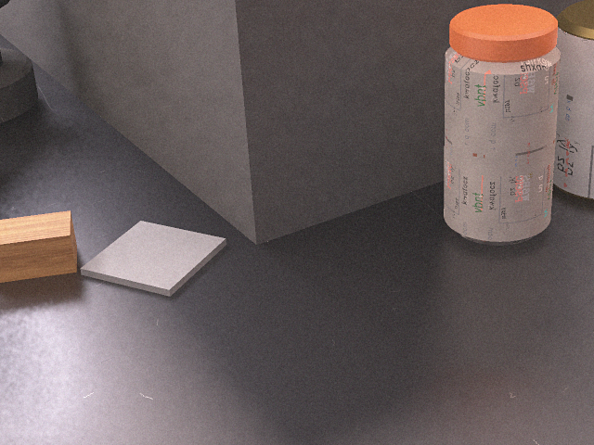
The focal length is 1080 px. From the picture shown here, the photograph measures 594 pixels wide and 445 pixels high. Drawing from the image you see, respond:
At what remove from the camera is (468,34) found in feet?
1.882

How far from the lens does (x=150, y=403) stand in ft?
1.692

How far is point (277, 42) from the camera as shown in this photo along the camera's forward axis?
1.957 feet

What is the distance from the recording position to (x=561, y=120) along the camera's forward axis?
65.7cm

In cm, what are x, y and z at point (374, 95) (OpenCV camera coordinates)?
(4.6, -7.7, 64.7)

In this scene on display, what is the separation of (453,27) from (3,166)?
1.152 feet

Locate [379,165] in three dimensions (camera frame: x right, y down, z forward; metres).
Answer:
(0.051, -0.036, 0.671)

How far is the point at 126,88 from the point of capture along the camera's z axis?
76.4 centimetres

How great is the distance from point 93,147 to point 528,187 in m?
0.333

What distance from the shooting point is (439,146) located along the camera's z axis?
69.1cm

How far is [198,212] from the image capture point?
2.249 feet

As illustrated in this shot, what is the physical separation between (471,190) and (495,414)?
0.517 ft

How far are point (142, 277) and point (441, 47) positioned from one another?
9.03 inches

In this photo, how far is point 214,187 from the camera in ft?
2.215
